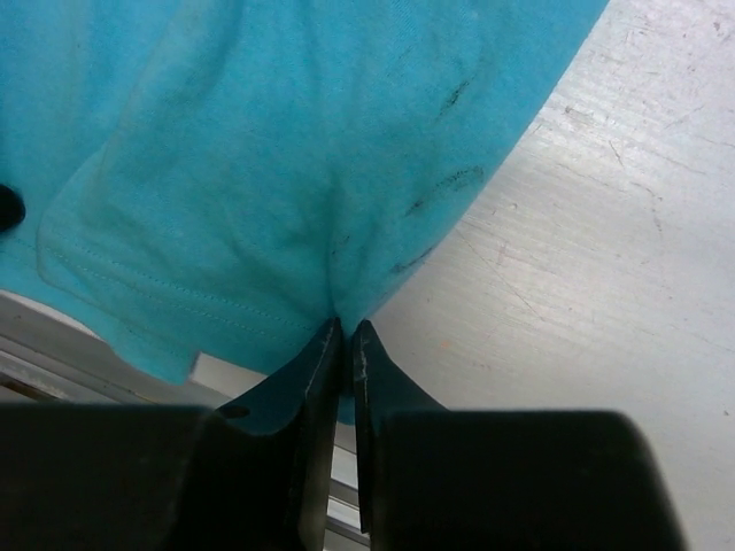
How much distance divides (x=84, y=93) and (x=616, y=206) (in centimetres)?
16.6

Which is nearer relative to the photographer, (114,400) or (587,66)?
(587,66)

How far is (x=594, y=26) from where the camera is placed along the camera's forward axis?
0.120 meters

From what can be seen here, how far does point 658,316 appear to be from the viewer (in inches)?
5.37

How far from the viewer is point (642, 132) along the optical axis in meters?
0.124

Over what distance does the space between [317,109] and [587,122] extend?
0.252 ft

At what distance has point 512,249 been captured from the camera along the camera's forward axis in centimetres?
13.7

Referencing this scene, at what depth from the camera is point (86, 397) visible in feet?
0.588

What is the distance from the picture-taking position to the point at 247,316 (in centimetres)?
15.0

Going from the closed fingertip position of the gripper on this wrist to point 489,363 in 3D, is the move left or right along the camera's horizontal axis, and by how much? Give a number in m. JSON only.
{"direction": "right", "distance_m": 0.046}

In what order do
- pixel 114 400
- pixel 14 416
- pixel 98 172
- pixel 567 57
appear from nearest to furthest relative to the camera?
pixel 14 416 < pixel 567 57 < pixel 98 172 < pixel 114 400

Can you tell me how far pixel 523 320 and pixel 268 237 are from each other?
85mm

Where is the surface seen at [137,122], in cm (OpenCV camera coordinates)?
(-6.8, -4.7, 13.2)

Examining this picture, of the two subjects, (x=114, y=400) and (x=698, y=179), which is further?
(x=114, y=400)

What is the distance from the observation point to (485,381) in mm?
150

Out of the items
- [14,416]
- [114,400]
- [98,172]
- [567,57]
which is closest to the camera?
[14,416]

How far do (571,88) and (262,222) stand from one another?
3.83 inches

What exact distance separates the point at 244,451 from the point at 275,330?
0.105 metres

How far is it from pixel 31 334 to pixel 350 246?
13.4 cm

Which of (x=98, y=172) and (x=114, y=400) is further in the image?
(x=114, y=400)

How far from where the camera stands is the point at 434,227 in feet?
0.439

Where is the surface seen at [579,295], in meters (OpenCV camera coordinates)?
(0.065, 0.004, 0.138)

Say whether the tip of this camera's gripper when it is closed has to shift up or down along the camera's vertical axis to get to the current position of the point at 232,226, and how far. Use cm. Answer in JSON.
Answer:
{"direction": "up", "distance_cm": 3.4}

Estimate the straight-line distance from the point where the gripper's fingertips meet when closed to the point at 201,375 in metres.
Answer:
0.059

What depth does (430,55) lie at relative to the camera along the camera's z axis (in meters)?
0.121

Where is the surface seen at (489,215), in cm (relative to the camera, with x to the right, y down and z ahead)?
(3.7, -2.0, 13.6)

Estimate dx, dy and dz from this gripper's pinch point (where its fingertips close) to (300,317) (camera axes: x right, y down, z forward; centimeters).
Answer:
(-1.6, -0.5, -0.1)
